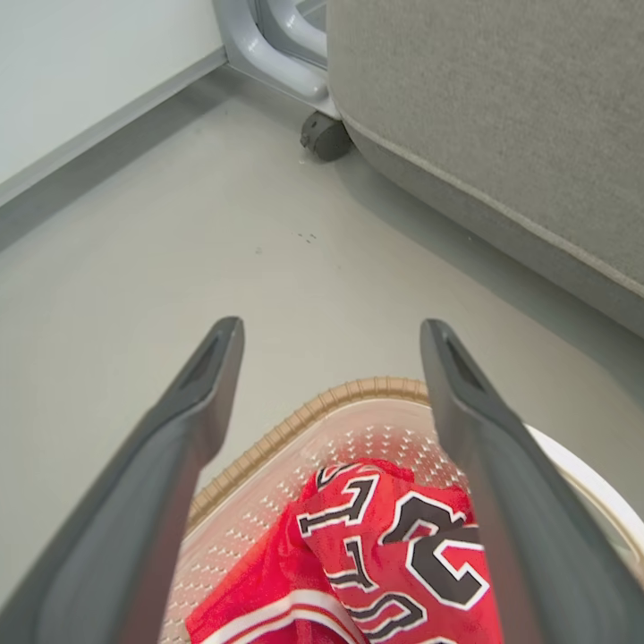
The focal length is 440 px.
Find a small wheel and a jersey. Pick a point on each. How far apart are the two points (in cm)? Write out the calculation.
Small wheel: pixel (324, 137), depth ≈ 51.3 cm
Jersey: pixel (390, 555), depth ≈ 21.8 cm
Gap across the image ≈ 32.8 cm
Depth gap = 51.3 - 21.8 = 29.5 cm
Distance = sqrt(gap across the image^2 + depth gap^2) = sqrt(32.8^2 + 29.5^2) = 44.1 cm
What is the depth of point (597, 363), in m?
0.392
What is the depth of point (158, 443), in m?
0.071
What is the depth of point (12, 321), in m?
0.446
